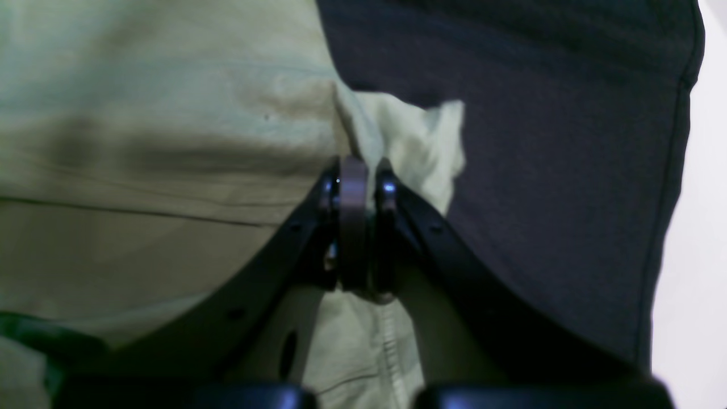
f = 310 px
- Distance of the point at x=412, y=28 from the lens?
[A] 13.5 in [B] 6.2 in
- B
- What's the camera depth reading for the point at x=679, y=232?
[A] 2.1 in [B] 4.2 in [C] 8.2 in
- C
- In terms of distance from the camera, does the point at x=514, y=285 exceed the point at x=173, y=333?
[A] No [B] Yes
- B
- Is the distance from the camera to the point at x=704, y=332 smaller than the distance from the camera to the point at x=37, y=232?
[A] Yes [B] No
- B
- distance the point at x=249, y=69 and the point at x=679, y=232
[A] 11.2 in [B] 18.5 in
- A
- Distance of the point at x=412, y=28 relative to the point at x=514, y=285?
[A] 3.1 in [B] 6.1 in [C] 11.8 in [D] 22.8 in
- B
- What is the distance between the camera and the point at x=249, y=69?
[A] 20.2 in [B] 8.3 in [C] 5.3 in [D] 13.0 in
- C
